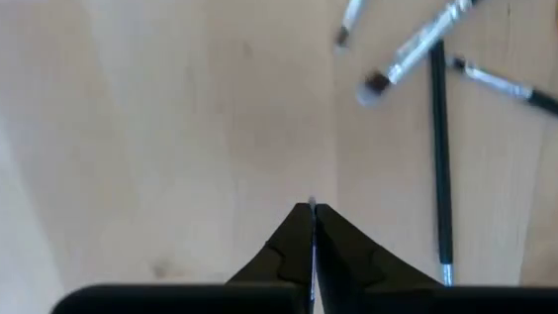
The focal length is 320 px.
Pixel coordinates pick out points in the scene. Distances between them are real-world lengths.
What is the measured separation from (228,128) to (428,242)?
0.362 feet

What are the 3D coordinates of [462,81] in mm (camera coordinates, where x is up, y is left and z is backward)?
(31, -76, -132)

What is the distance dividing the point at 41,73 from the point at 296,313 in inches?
5.75

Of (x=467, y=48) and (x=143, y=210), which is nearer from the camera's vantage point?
(x=467, y=48)

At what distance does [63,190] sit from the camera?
146 mm

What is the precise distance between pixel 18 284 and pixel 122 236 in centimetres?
6.2

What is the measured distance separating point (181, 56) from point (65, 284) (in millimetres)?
128

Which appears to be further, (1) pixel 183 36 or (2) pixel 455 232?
(2) pixel 455 232

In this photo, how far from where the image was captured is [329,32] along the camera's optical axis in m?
0.127

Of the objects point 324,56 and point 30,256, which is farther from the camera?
point 30,256

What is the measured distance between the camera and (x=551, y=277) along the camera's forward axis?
16.1 cm

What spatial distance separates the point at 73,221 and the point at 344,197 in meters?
0.127

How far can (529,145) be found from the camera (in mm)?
141

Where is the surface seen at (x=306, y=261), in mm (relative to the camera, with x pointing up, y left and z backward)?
(-22, -6, -67)

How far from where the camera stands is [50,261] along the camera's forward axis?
15.6 centimetres

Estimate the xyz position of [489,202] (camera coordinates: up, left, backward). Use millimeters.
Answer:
(-21, -99, -149)

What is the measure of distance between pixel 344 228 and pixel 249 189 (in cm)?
6.9

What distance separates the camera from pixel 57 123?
13.7 cm

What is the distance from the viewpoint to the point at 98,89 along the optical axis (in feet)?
0.436

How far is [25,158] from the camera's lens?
141mm

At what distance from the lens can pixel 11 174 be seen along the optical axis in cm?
14.3
